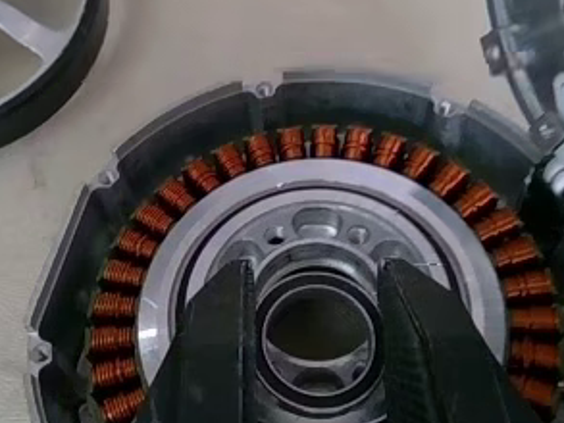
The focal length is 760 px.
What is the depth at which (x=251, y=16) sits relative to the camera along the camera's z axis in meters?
0.19

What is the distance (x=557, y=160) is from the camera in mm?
119

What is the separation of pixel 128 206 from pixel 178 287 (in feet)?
0.08

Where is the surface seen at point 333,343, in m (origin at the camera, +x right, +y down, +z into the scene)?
(0.007, 0.019, 0.111)

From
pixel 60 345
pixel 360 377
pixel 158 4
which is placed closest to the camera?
pixel 360 377

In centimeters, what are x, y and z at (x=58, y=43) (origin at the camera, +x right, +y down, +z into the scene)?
(-4.9, -3.7, 16.3)

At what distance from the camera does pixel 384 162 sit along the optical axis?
12.1 cm

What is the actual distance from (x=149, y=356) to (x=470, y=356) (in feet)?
0.17

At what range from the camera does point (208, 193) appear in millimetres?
119

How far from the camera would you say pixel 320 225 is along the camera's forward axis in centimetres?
11.5

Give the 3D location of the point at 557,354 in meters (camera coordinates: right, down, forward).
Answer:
(0.039, 0.020, 0.113)

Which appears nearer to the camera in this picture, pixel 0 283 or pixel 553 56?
pixel 553 56

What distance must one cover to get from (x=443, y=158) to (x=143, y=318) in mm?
53

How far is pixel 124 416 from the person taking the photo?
0.12 m

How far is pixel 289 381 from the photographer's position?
10.6 cm

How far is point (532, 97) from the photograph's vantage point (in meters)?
0.12

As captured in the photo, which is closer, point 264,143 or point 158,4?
point 264,143

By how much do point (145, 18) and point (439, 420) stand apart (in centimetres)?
14.8

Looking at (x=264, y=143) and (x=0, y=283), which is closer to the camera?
(x=264, y=143)

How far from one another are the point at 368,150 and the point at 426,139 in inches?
0.45

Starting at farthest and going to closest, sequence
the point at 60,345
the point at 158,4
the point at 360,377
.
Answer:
the point at 158,4
the point at 60,345
the point at 360,377

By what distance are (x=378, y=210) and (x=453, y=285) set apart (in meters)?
0.01

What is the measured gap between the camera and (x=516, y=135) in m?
0.12
